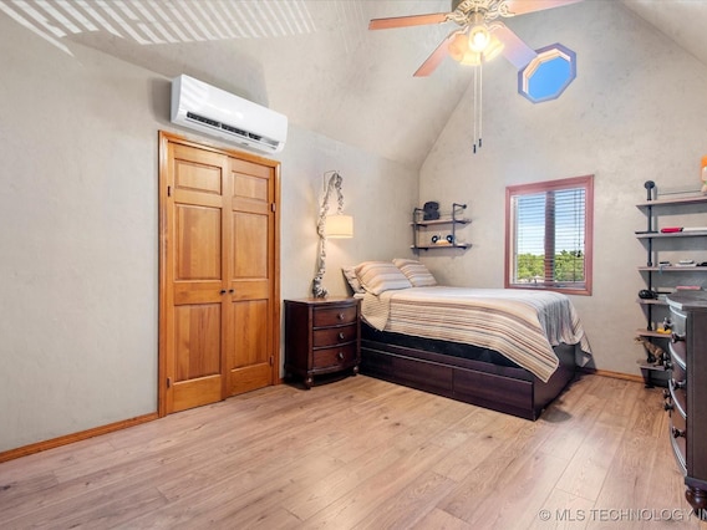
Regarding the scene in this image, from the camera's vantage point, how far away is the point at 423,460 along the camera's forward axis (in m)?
2.14

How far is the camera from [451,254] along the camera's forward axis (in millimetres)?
4974

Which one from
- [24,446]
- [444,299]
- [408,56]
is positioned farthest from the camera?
[408,56]

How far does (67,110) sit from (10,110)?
0.90ft

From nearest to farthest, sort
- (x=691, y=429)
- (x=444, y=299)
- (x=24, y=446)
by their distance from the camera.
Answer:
(x=691, y=429)
(x=24, y=446)
(x=444, y=299)

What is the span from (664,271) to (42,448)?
504 cm

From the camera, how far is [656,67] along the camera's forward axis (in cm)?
352

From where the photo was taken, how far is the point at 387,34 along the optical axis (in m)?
3.60

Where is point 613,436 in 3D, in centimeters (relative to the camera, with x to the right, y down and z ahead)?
(170, 112, 242)

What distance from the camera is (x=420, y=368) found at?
3.41 m

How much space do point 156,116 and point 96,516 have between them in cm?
247

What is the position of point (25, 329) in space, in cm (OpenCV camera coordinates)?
(-192, 38, 229)

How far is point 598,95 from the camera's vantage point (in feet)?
12.7

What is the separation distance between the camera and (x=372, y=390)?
3.41 metres

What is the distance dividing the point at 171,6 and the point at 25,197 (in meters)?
1.49

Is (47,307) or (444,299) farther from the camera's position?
(444,299)

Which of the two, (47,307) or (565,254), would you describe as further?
(565,254)

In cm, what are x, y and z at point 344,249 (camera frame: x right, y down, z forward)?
(-10, -18, 432)

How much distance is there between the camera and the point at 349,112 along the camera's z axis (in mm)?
4016

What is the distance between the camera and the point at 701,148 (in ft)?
10.9

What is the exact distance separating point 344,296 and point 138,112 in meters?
2.47

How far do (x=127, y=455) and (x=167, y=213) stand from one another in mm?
1616

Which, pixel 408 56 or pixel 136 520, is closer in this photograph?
pixel 136 520
